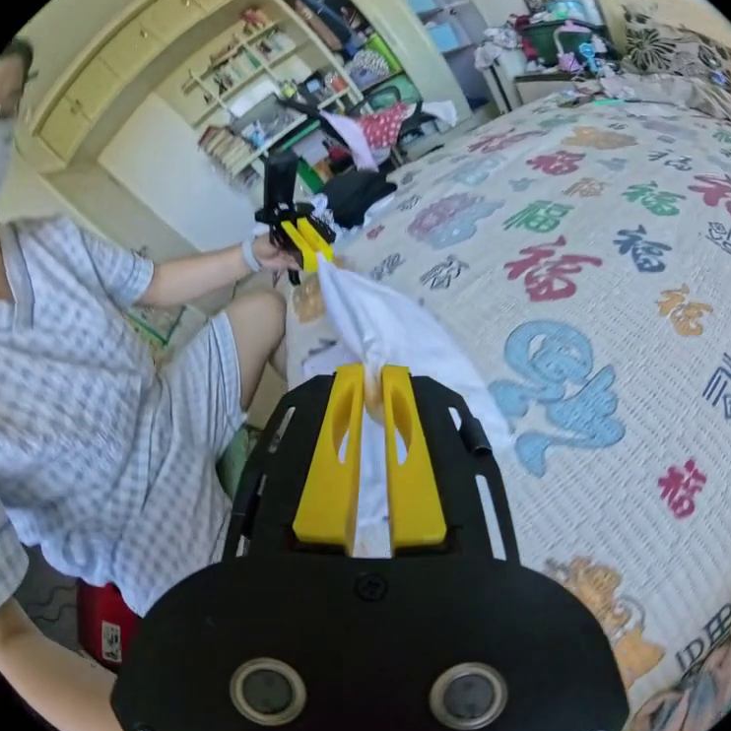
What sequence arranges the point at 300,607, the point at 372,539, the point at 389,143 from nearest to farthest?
the point at 300,607 < the point at 372,539 < the point at 389,143

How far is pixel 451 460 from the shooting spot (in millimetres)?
74

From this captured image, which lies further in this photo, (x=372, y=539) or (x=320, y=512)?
(x=372, y=539)

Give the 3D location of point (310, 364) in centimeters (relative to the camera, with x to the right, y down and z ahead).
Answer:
(-8.1, -0.3, 40.4)

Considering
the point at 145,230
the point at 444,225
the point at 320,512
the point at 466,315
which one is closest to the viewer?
the point at 320,512

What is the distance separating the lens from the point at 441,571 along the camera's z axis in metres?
0.04

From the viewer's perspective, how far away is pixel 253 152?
4.906ft

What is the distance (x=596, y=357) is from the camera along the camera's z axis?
18.3cm

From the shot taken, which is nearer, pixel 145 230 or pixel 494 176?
pixel 494 176

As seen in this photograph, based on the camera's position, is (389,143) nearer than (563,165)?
No

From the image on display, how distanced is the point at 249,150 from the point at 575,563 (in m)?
2.27

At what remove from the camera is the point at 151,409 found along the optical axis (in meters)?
0.30

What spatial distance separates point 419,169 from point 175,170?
7.252 feet

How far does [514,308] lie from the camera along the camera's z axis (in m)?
0.25

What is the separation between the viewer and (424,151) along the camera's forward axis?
1.67 meters

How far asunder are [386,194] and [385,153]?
0.59m

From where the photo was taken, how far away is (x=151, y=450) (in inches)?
10.48

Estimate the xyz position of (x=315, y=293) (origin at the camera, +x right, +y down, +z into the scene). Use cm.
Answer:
(-9.5, -13.8, 51.1)

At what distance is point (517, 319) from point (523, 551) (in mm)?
205

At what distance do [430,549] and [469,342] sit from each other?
23.7 centimetres

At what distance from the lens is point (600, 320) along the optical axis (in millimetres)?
193

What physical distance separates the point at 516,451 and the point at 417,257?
311 millimetres

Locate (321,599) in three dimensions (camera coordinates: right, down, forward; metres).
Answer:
(-0.009, 0.044, 0.041)
